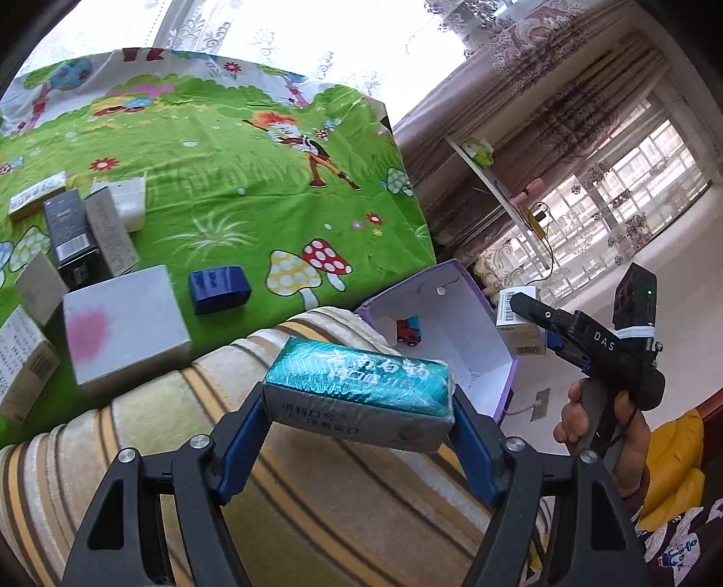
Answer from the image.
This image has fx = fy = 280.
need distance the teal-topped box @ (362,389) to the blue box @ (219,289)
In cm, please. Reply in plain English.
=> Somewhere around 15.5 cm.
need distance the green cartoon cloth @ (253,190) to the striped cushion @ (294,497)
In cm, please. Reply in plain English.
=> Somewhere around 32.0 cm.
need distance the spot at pixel (545,140) to the spot at pixel (452,339)
In cm, please. Reply in plain English.
=> Somewhere around 142.1 cm.
need distance the spot at pixel (158,225) to the spot at pixel (168,177)
In cm, please. Reply in plain English.
=> Somewhere around 7.8 cm.
need distance the spot at pixel (420,465) to the spot at pixel (510,249)
In cm, please. Reply in plain English.
=> Somewhere around 181.1 cm.
